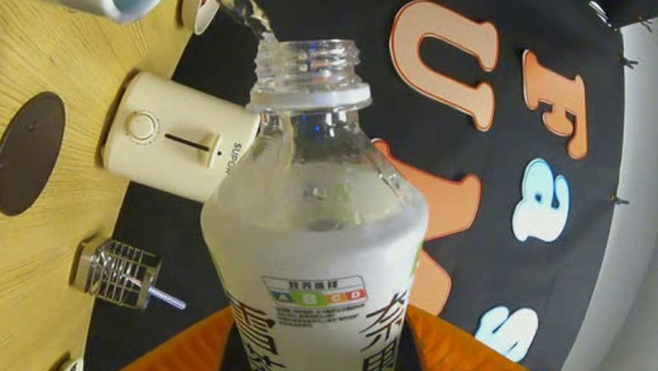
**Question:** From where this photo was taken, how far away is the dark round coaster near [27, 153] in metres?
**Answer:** 0.222 metres

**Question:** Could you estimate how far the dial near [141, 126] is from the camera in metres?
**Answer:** 0.372 metres

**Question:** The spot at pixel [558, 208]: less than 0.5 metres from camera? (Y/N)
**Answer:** N

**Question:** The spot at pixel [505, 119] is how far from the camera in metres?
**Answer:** 0.922 metres

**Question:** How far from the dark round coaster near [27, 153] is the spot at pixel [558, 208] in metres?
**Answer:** 1.151 metres

